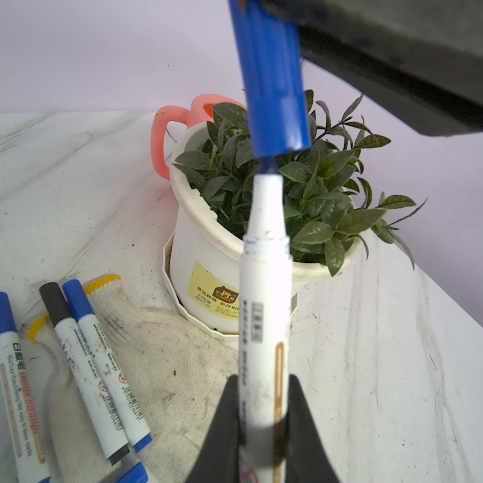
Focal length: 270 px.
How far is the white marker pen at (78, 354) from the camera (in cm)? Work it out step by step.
Actual size ~ 13.6 cm
Endpoints: (50, 282), (120, 459)
Apparent size = sqrt((120 - 50)**2 + (459 - 282)**2) = 190 px
Depth = focal length * actual size / apparent size = 270 * 13.6 / 190 = 19.3 cm
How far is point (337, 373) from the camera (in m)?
0.307
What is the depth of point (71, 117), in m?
0.380
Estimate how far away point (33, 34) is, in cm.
30.9
